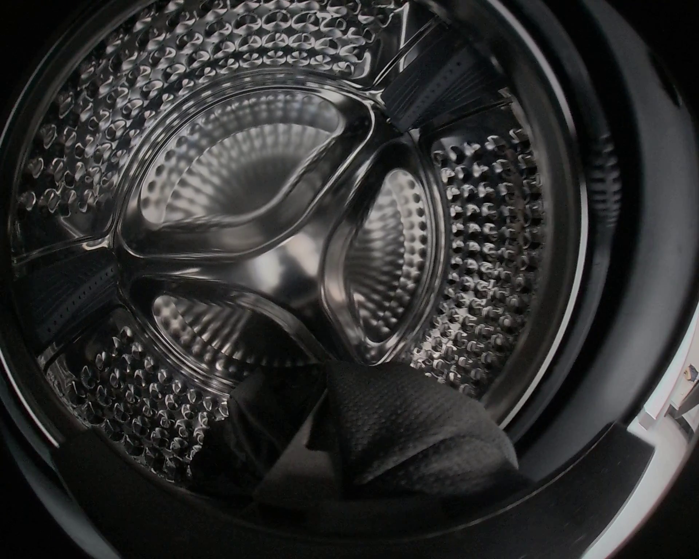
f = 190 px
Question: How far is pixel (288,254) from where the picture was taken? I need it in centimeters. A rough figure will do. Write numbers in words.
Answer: Twenty-one centimetres.

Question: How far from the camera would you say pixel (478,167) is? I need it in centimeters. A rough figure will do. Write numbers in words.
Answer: Eighteen centimetres.

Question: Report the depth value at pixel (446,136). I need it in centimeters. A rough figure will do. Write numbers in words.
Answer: Nineteen centimetres.

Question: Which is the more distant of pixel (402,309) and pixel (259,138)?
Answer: Pixel (402,309).

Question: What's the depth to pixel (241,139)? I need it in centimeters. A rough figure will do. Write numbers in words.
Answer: Eighteen centimetres.

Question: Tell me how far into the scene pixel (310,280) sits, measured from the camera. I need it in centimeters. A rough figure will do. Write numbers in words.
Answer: Twenty-two centimetres.

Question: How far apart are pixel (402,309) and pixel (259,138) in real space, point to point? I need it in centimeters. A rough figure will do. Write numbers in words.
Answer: Thirty-four centimetres.

